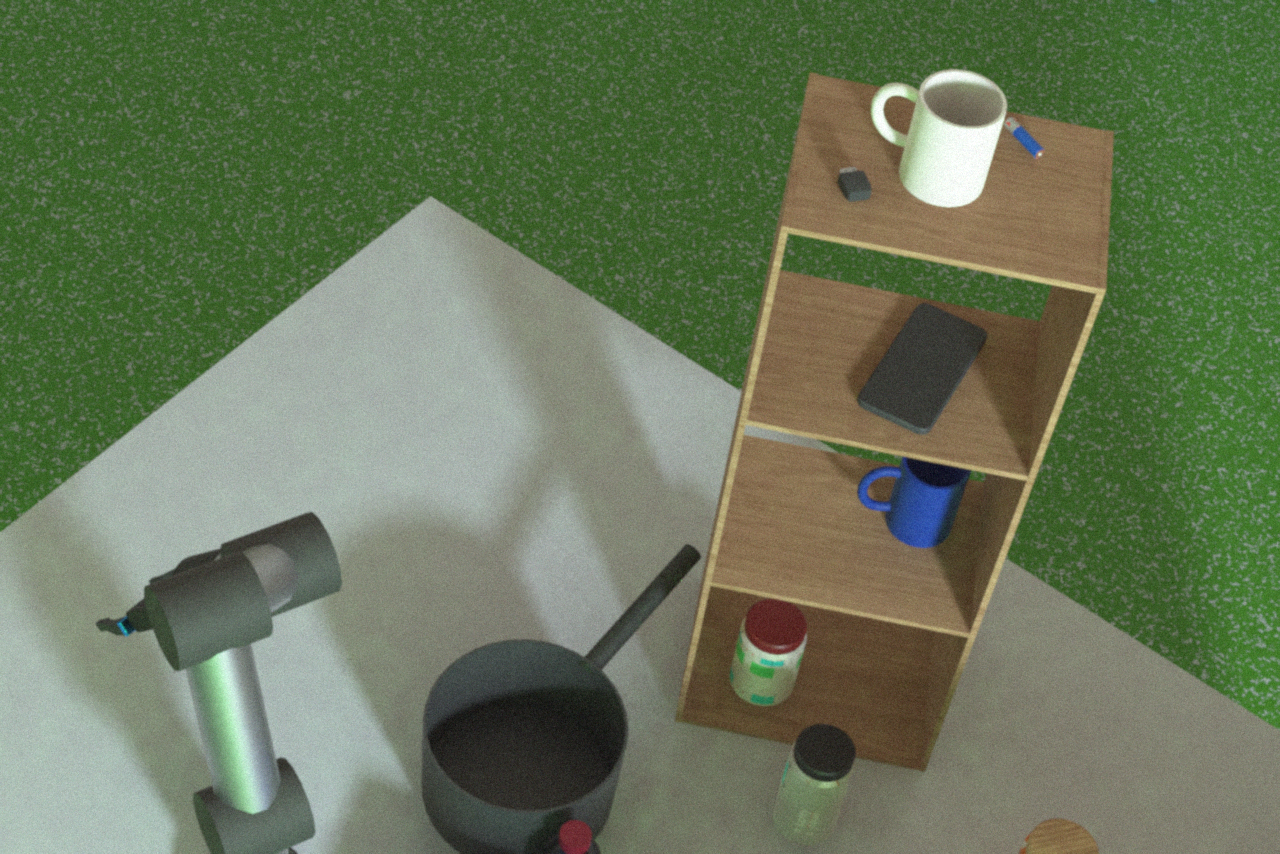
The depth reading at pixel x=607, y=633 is 232 centimetres.
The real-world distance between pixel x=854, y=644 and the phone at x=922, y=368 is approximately 49 centimetres.
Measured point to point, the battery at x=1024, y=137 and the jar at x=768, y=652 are 65 centimetres apart.
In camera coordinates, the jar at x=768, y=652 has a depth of 235 centimetres.
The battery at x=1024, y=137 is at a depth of 195 centimetres.
